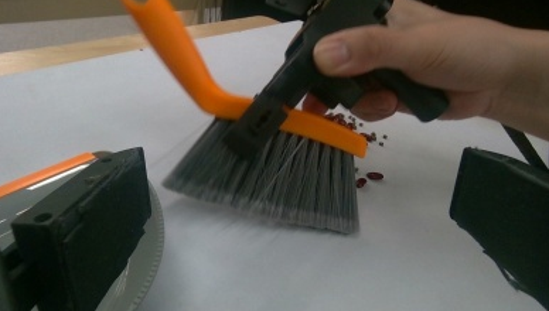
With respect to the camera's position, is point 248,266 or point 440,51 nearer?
point 440,51

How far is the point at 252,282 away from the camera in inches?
7.46

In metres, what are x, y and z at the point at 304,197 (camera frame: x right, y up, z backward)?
(0.020, -0.028, -0.208)

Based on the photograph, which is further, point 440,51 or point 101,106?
point 101,106

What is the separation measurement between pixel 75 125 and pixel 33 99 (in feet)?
0.202

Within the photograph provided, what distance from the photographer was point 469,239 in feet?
0.833

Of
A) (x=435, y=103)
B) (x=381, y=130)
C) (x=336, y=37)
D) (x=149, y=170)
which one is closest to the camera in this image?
(x=336, y=37)

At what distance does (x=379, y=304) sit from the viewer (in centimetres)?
19.4

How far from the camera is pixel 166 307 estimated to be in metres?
0.168

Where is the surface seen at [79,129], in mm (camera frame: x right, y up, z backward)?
(-172, 23, -266)

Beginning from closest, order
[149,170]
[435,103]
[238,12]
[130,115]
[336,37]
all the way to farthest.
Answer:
[336,37], [435,103], [149,170], [130,115], [238,12]

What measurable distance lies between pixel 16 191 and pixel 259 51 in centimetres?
38.6

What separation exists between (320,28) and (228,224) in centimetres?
14.2

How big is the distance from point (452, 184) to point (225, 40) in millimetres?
395

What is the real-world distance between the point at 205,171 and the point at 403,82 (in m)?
0.141

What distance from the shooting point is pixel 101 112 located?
0.291m

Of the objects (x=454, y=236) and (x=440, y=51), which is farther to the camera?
(x=454, y=236)

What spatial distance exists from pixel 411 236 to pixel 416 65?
0.136 m

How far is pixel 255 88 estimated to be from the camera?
0.391 meters

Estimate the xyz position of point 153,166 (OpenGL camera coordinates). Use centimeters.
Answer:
(-9.9, -0.9, -24.9)

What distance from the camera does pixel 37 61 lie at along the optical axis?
1.199ft

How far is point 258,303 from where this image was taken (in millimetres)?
180

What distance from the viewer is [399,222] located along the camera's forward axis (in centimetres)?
25.4
